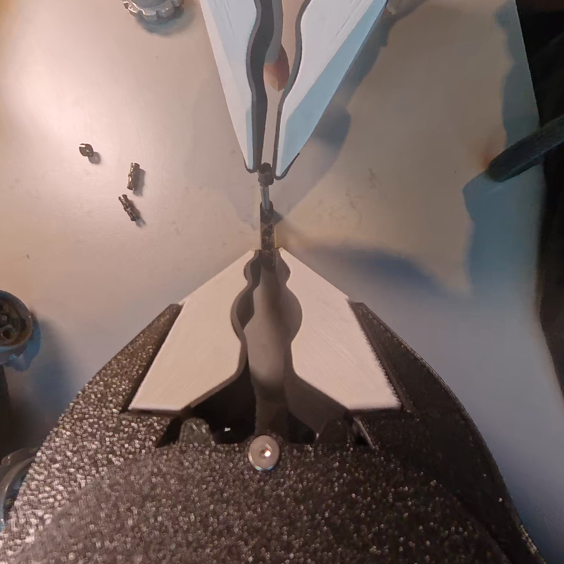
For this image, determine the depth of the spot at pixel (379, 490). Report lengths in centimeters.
Looking through the camera, the spot at pixel (379, 490) is about 4.8cm away.
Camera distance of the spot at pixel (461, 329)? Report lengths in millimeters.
From the lens, the spot at pixel (461, 329) is about 150mm away.
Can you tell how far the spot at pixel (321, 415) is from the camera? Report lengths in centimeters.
The depth of the spot at pixel (321, 415) is 7.0cm.
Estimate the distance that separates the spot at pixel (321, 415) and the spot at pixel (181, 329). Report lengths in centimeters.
The vector from the spot at pixel (321, 415) to the spot at pixel (181, 329) has a length of 4.8cm.
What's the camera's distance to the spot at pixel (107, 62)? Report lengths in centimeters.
In this image, the depth of the spot at pixel (107, 62) is roughly 17.5cm.
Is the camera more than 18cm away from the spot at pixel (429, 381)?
no
